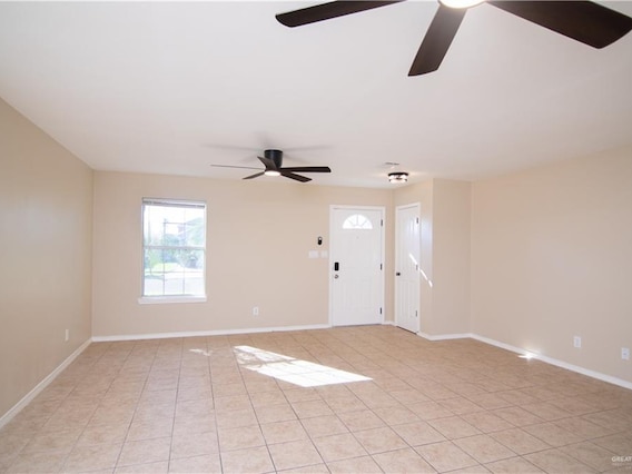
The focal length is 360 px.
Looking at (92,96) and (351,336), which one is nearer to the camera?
(92,96)

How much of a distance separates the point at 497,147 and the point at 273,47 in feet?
9.06

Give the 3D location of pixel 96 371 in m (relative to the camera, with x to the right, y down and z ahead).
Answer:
(-2.39, 1.46, 3.93)

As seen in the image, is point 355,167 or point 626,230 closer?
point 626,230

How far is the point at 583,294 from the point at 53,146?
5843 mm

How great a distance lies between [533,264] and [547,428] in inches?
94.1

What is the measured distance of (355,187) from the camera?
6.28 metres

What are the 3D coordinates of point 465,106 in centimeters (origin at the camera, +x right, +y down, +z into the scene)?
(112, -98, 268)

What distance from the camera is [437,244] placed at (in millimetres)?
5451

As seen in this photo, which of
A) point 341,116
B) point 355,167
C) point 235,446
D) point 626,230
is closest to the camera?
point 235,446

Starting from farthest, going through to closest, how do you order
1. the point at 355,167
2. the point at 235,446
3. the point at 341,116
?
the point at 355,167 > the point at 341,116 > the point at 235,446

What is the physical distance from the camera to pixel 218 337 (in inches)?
213

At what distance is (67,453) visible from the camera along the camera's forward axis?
94.2 inches

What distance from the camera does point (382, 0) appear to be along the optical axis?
4.08 feet

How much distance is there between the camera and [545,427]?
276cm

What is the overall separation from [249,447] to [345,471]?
69cm

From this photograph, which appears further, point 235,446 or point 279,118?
point 279,118

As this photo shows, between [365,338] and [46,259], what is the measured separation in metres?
4.10

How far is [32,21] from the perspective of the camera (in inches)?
69.1

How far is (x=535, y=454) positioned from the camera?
7.90ft

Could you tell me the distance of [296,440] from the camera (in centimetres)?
259

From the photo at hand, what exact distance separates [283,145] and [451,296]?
353cm

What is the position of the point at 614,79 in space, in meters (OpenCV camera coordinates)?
(1.87, -0.98, 2.22)
